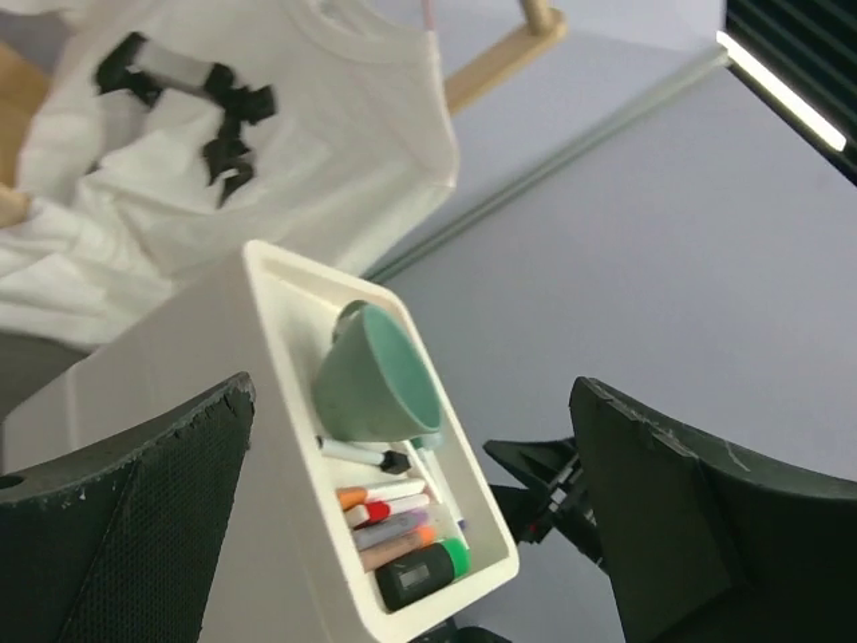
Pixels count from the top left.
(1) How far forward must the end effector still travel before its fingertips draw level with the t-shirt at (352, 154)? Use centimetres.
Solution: The t-shirt at (352, 154): 39.1 cm.
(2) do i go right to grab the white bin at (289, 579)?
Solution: No
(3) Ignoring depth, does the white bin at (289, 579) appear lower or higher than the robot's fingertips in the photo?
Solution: The white bin at (289, 579) is lower in the photo.
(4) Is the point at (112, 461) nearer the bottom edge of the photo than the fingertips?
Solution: Yes.
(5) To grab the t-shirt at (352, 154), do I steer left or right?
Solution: Looks like left.
